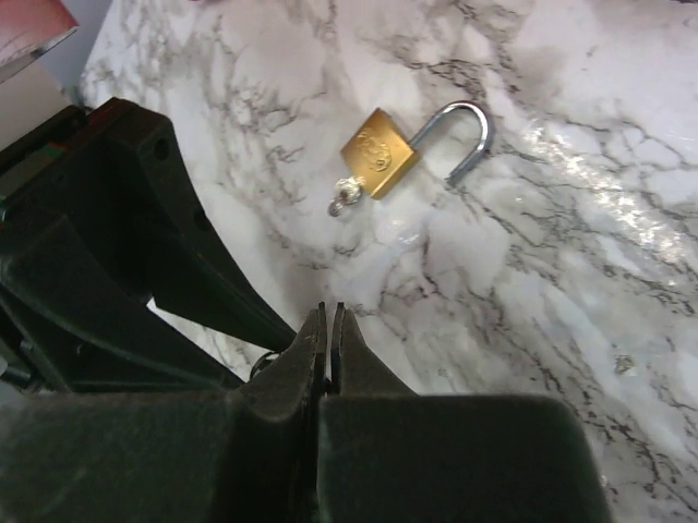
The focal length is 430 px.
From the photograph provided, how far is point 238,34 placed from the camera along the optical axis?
1.065ft

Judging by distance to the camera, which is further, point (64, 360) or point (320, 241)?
point (320, 241)

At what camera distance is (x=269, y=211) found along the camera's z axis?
27.8 cm

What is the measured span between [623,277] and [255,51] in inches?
10.93

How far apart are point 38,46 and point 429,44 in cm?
17.5

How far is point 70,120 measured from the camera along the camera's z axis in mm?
134

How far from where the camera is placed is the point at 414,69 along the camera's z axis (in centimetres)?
21.7

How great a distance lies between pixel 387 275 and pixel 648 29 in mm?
141

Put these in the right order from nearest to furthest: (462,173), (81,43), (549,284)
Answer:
(549,284) < (462,173) < (81,43)

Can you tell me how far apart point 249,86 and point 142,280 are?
185 mm

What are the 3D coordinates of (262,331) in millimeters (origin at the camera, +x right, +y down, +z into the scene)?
(-40, 30, 190)

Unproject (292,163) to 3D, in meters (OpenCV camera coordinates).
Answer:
(-0.037, -0.063, 0.269)

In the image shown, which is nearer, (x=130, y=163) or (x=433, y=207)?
(x=130, y=163)

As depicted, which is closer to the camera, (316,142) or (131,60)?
(316,142)

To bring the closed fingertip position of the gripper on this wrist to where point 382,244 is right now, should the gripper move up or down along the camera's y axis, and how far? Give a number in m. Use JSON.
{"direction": "up", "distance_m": 0.029}

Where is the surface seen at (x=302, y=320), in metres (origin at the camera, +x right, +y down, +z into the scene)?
(-0.029, 0.033, 0.249)

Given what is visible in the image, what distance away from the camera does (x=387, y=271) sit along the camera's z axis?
0.21 m

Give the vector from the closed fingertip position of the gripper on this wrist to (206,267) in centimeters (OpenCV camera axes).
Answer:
(-5.1, -1.8, 2.0)

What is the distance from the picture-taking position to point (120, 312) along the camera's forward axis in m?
0.14

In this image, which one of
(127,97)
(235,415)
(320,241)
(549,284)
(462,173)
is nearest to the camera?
(235,415)

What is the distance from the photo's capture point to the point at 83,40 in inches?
21.89

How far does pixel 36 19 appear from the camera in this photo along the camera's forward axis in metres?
0.08

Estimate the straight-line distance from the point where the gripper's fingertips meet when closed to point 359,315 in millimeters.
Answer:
75

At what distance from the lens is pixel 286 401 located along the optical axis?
74mm

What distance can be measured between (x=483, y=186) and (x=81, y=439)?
7.09 inches

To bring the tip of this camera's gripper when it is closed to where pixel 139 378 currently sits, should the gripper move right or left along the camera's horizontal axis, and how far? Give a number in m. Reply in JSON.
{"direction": "left", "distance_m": 0.074}

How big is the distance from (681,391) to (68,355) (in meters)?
0.21
